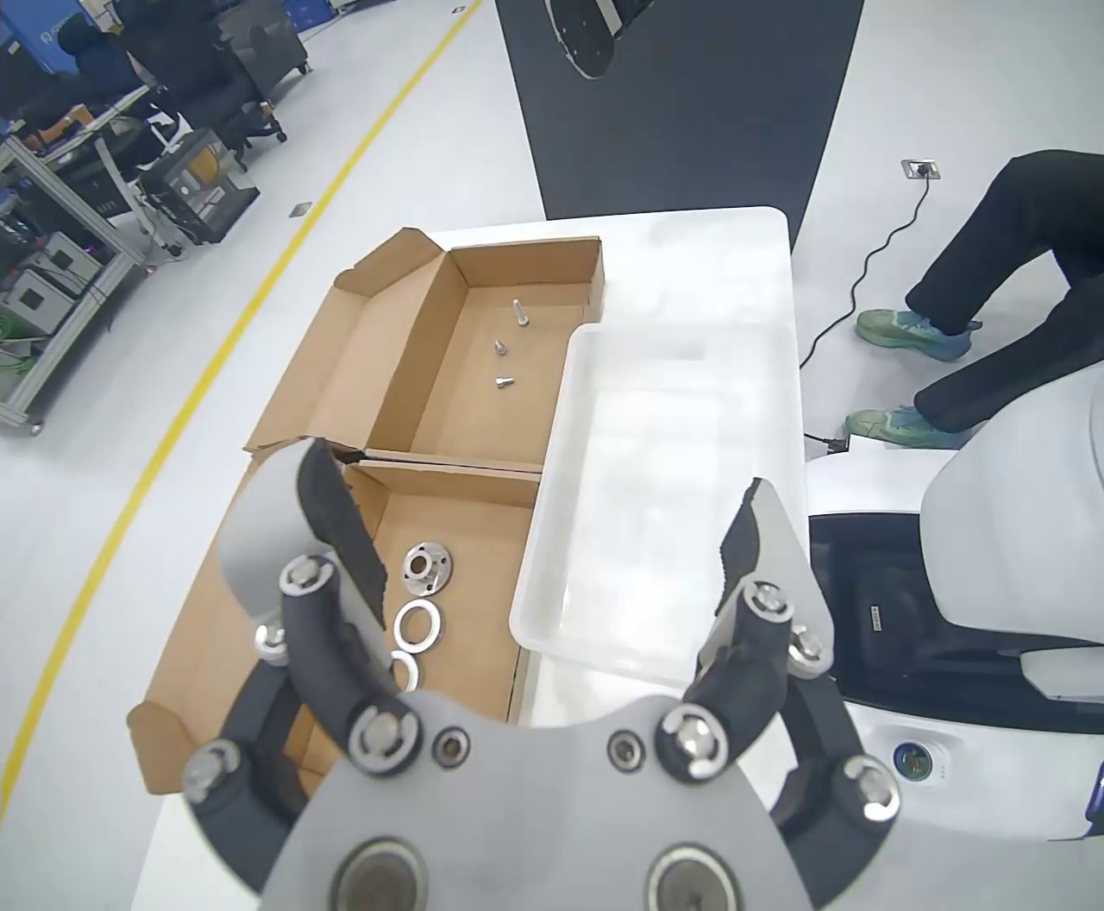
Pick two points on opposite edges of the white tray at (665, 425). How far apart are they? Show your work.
Physical span: about 32.2 cm
Edges: (632, 676), (708, 329)
Span in pixels = sqrt((708 - 632)^2 + (676 - 329)^2) = 355 px
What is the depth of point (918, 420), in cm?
97.3
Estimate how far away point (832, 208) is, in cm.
146.1
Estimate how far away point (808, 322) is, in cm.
128.8
